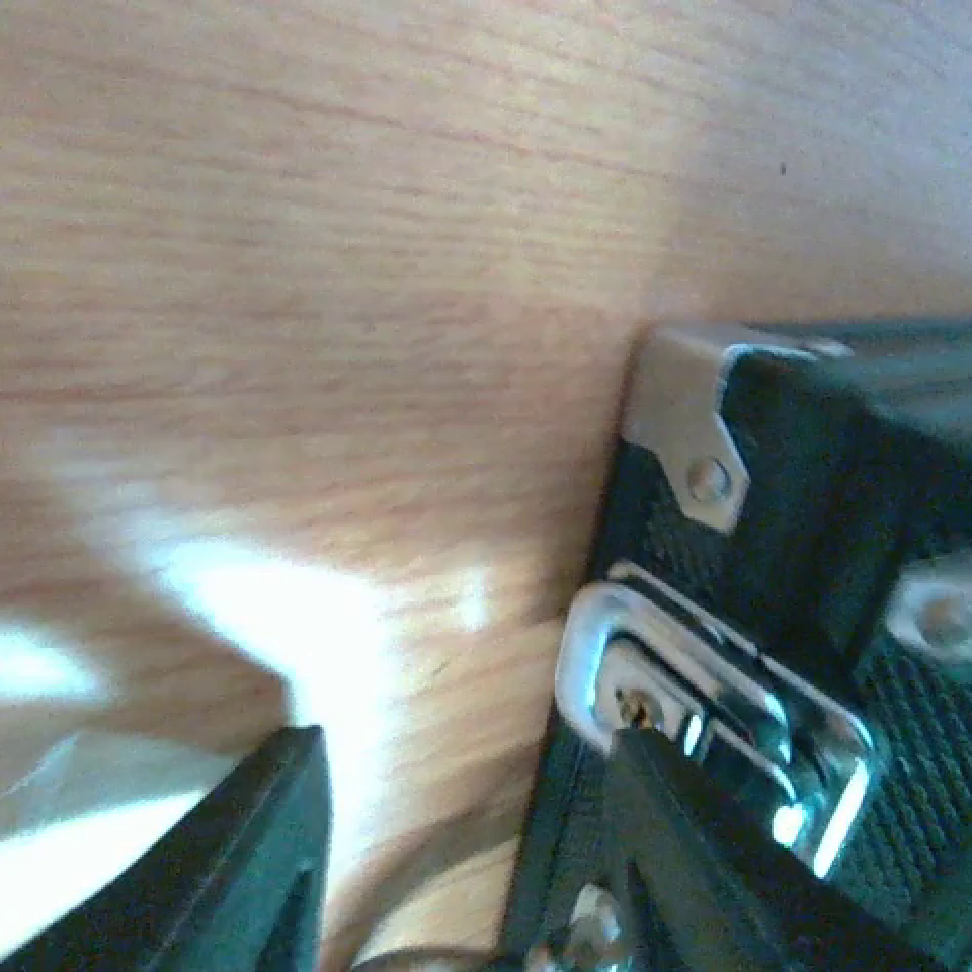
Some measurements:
What is the chrome latch at (646, 659)'s position relative to the fingertips, in the tool frame? Round it. 2 centimetres to the right, then 1 centimetre up, then 1 centimetre forward
